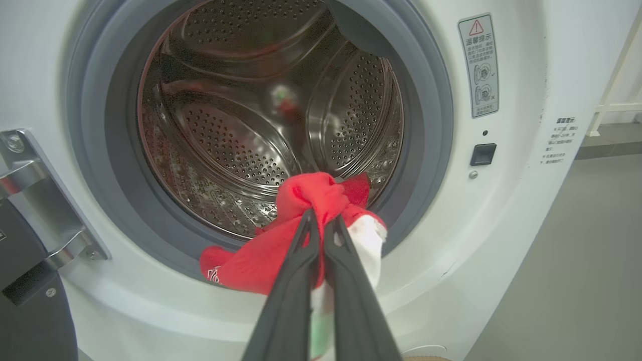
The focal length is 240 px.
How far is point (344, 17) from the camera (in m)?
0.19
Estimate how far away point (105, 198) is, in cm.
21.9
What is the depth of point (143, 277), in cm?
27.7
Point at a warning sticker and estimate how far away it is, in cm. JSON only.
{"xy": [475, 26], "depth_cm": 18.3}
